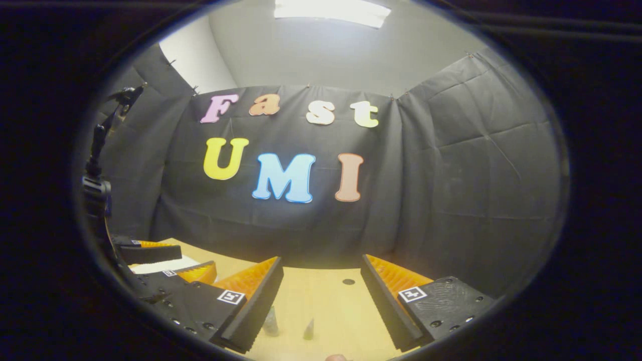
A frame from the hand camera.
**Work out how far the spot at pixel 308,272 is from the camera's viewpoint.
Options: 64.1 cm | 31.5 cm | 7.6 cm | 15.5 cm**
64.1 cm

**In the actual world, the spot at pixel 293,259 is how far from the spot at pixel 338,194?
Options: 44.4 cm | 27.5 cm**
44.4 cm

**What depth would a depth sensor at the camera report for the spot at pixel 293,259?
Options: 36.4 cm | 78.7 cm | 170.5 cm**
78.7 cm

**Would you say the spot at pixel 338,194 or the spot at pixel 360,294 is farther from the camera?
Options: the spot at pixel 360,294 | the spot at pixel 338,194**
the spot at pixel 338,194

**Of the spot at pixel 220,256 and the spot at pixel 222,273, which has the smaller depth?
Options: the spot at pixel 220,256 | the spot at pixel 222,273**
the spot at pixel 222,273

